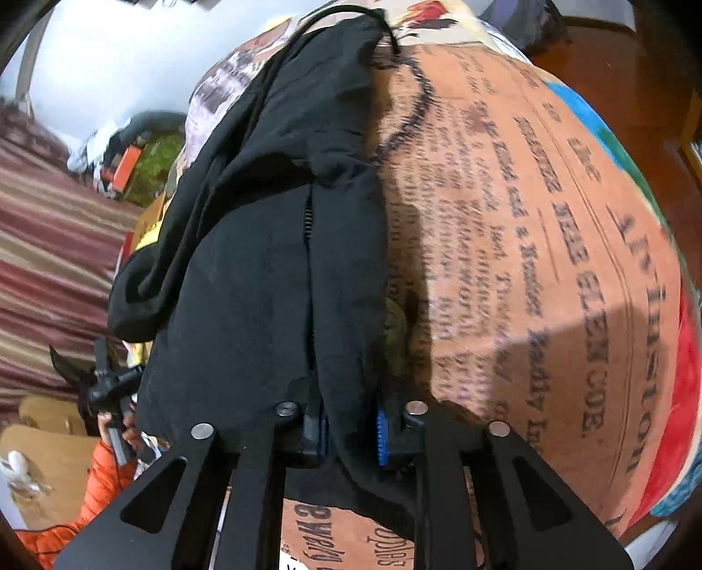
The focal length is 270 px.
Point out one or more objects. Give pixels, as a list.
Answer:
- zipper (308, 215)
- jacket (263, 272)

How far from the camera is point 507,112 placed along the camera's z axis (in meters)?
0.122

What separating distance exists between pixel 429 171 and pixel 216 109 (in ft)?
2.109

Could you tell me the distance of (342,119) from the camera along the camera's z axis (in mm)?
136

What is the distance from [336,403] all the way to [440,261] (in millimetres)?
76

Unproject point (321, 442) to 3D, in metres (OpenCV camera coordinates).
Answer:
(-0.006, 0.044, 0.070)

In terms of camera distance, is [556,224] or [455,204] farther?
[455,204]

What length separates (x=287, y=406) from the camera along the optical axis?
78 millimetres

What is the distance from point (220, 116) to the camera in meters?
0.490

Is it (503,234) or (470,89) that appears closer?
(503,234)

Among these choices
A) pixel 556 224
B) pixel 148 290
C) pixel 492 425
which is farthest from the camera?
pixel 148 290

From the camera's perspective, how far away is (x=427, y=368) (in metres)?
0.109

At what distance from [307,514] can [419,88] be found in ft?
0.932

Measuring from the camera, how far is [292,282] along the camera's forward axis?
0.118 m

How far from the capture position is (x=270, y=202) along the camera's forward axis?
139 millimetres

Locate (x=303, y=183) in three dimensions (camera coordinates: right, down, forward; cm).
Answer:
(-2.1, -5.7, 13.6)

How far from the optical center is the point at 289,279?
119mm

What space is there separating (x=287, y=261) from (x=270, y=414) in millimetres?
70
